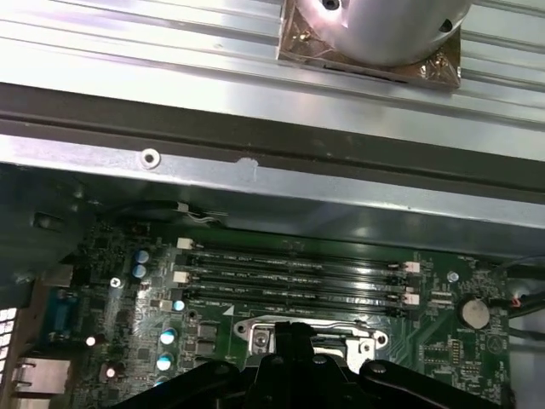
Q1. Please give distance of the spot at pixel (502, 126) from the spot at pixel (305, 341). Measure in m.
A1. Somewhere around 0.28 meters.

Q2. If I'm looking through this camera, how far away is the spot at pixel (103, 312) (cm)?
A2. Roughly 21 centimeters from the viewpoint.

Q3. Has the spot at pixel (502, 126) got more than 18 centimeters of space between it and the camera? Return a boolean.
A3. true

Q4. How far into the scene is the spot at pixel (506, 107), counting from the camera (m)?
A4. Roughly 0.30 meters from the viewpoint.

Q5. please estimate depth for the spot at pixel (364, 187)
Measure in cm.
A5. 8 centimeters from the camera.

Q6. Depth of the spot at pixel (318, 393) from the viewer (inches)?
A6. 4 inches, roughly.

